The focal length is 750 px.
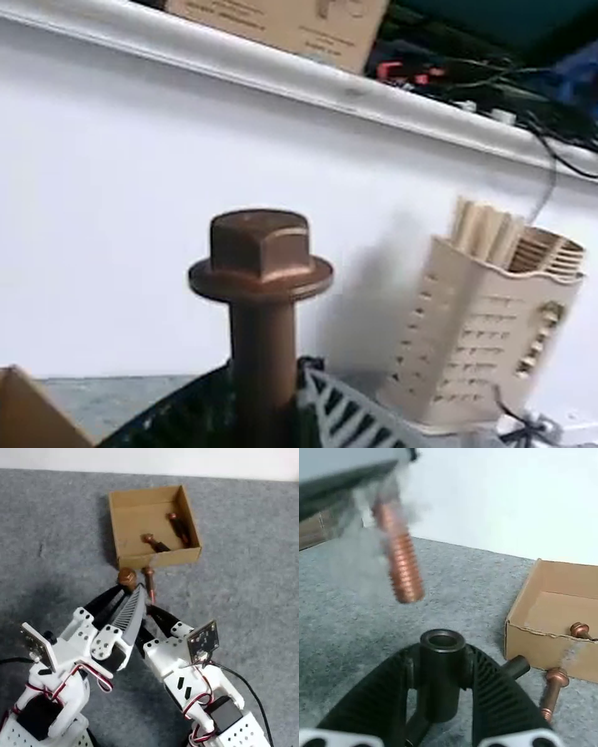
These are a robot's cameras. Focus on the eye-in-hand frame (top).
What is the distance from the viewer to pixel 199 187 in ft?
1.882

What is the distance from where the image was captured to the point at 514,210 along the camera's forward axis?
839 millimetres

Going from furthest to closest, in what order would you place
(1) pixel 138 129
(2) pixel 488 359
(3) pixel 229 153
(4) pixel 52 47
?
(2) pixel 488 359, (3) pixel 229 153, (1) pixel 138 129, (4) pixel 52 47

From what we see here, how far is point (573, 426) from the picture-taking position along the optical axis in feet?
2.395

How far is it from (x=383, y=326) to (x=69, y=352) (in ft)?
1.141

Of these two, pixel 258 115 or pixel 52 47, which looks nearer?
pixel 52 47

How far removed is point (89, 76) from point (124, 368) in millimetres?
226

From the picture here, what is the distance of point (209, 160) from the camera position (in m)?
0.573

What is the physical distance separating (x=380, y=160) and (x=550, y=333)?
275mm

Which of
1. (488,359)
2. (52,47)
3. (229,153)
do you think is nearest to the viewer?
(52,47)

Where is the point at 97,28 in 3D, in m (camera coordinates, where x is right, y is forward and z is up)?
(-0.131, 0.497, 0.127)

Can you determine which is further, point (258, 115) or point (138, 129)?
point (258, 115)

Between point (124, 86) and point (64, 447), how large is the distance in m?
0.244

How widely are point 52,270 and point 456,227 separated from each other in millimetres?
434

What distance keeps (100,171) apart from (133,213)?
41 millimetres

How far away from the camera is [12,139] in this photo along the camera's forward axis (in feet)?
1.567

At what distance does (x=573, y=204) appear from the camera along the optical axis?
0.905 meters

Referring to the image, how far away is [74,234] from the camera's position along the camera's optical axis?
522mm

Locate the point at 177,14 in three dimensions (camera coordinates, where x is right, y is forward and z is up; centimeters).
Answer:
(-9.5, 60.1, 16.4)

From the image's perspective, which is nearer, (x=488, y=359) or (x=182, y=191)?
(x=182, y=191)

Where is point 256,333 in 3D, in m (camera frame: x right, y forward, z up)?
(-0.006, 0.111, -0.016)

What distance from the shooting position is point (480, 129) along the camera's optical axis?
794 mm

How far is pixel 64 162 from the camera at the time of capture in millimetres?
503
